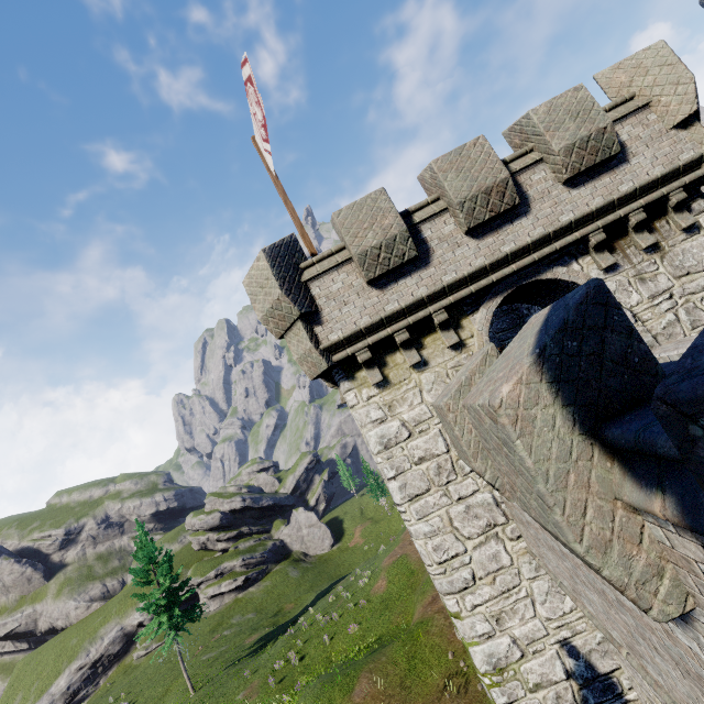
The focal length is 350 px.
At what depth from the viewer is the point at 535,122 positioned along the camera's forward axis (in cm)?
802

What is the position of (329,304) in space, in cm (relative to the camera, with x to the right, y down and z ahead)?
(-54, -114, 840)

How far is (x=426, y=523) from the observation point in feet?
25.9

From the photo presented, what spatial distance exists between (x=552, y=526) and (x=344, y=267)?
689 cm

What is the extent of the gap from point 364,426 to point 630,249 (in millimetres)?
7519

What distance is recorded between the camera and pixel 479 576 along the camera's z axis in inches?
300

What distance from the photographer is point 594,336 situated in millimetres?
2701

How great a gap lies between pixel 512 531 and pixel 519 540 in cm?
23

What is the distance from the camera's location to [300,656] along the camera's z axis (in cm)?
2584

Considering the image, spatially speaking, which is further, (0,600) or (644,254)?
(0,600)

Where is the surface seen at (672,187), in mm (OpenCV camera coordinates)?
(7248, -3717, 7957)

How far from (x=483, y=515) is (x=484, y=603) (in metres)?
1.78

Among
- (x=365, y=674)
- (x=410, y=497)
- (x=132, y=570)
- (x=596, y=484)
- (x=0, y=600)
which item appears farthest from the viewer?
(x=0, y=600)

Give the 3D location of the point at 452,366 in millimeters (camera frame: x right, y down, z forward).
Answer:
(2379, 351, 8320)

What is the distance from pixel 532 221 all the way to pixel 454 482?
20.5 feet

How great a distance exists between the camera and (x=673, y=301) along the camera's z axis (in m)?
7.98

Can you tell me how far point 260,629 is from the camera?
40.8 meters

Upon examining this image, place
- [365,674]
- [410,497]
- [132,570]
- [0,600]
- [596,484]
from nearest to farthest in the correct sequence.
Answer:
[596,484]
[410,497]
[365,674]
[132,570]
[0,600]

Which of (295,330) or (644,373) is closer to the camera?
(644,373)

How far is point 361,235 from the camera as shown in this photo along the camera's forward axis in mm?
8008

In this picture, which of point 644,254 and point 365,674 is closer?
point 644,254

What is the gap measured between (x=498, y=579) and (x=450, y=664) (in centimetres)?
1194

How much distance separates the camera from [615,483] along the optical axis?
98.7 inches
